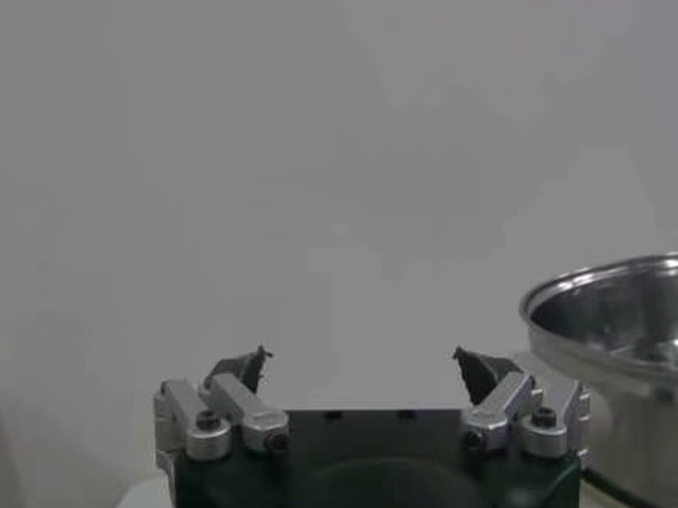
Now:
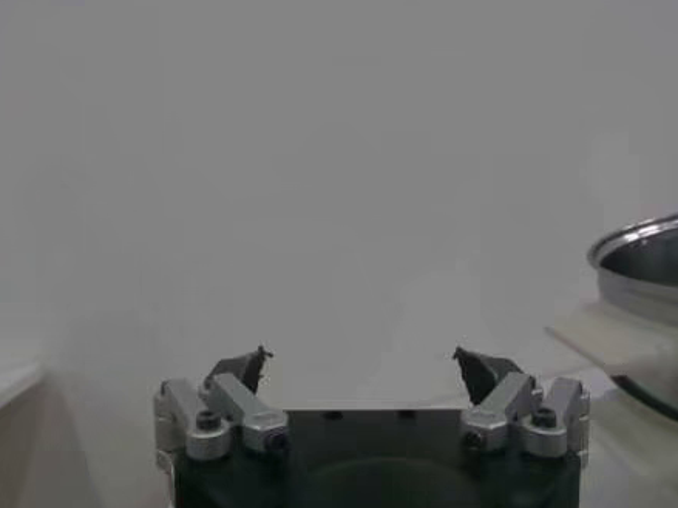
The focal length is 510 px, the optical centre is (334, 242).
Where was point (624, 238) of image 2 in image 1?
[559, 287]
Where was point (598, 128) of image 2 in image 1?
[556, 169]
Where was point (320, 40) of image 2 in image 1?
[283, 66]
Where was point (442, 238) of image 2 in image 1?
[398, 270]
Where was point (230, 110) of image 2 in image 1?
[189, 130]
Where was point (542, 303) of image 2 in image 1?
[496, 340]
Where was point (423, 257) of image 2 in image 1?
[378, 288]
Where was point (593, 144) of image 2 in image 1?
[551, 184]
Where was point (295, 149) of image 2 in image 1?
[253, 173]
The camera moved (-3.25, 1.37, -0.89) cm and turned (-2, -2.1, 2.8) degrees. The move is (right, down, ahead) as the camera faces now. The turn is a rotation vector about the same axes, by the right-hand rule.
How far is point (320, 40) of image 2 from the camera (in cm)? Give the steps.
In image 1: (283, 66)
Lens distortion: small
With the camera's turn undone = (283, 66) rotated by (2, 2.1, -2.8) degrees = (292, 49)
Parallax in x = 292 - 320 = -28 px
Pixels from centre = 292 - 334 = -42 px
Depth = (focal length * move right - pixels from centre * move ahead) / parallax = (510 * (-3.25) - (-42) * (-0.89)) / (-28) = (-1657.5 - 37.38) / (-28) = -1694.88 / (-28) = 60.5 cm
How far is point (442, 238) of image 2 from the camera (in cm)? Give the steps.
In image 1: (398, 270)
Lens distortion: small
With the camera's turn undone = (398, 270) rotated by (2, 2.1, -2.8) degrees = (418, 249)
Parallax in x = 418 - 442 = -24 px
Pixels from centre = 418 - 334 = 84 px
Depth = (focal length * move right - pixels from centre * move ahead) / parallax = (510 * (-3.25) - 84 * (-0.89)) / (-24) = (-1657.5 - (-74.76)) / (-24) = -1582.74 / (-24) = 65.9 cm
